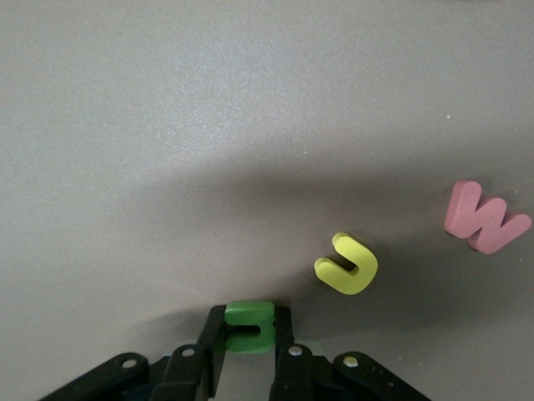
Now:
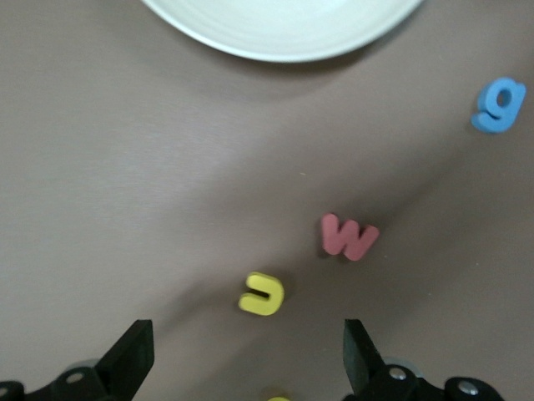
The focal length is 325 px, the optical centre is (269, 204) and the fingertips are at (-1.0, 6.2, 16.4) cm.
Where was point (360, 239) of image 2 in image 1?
[502, 227]
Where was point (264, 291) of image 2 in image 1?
[352, 260]
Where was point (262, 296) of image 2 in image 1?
[344, 268]
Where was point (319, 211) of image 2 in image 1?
[454, 175]
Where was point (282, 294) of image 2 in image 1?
[374, 271]
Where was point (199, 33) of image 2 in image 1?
out of view
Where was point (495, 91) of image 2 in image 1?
out of view
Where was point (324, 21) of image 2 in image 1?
out of view
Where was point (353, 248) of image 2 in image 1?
[488, 236]
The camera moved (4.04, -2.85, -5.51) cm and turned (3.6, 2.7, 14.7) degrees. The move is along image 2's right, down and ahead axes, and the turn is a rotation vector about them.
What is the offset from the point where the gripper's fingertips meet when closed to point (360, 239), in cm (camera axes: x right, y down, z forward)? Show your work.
Same point in image 1: (502, 227)
Lens distortion: small
Corrected for the turn = (502, 227) rotated by (-3.6, -2.7, -14.7) degrees = (481, 190)
Shift in x = 481 − 360 = 121 px
Pixels from centre = 481 − 269 = 212 px
Depth = (focal length × move right − pixels from centre × move ahead) ÷ shift = (325 × 4.04 − 212 × (-5.51)) ÷ 121 = (1313 − (-1168.12)) ÷ 121 = 2481.12 ÷ 121 = 20.5 cm
Right of the camera = (x − centre x) × depth ÷ focal length = (360 − 269) × 20.5 ÷ 325 = 5.7 cm
Down from the camera = (y − centre y) × depth ÷ focal length = (239 − 204) × 20.5 ÷ 325 = 2.2 cm
From the fingertips = (right, down, depth) − fingertips = (5.7, 2.2, 20.5) − (-1.0, 6.2, 16.4) = (6.7, -4.0, 4.1) cm
Is that point where the fingertips would close? no
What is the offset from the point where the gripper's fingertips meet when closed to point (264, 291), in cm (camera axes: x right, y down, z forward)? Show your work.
Same point in image 1: (352, 260)
Lens distortion: small
Corrected for the turn = (352, 260) rotated by (-3.6, -2.7, -14.7) degrees = (351, 259)
Shift in x = 351 − 264 = 87 px
Pixels from centre = 351 − 269 = 82 px
Depth = (focal length × move right − pixels from centre × move ahead) ÷ shift = (325 × 4.04 − 82 × (-5.51)) ÷ 87 = (1313 − (-451.82)) ÷ 87 = 1764.82 ÷ 87 = 20.3 cm
Right of the camera = (x − centre x) × depth ÷ focal length = (264 − 269) × 20.3 ÷ 325 = -0.3 cm
Down from the camera = (y − centre y) × depth ÷ focal length = (291 − 204) × 20.3 ÷ 325 = 5.4 cm
From the fingertips = (right, down, depth) − fingertips = (-0.3, 5.4, 20.3) − (-1.0, 6.2, 16.4) = (0.7, -0.8, 3.9) cm
Is that point where the fingertips would close? no
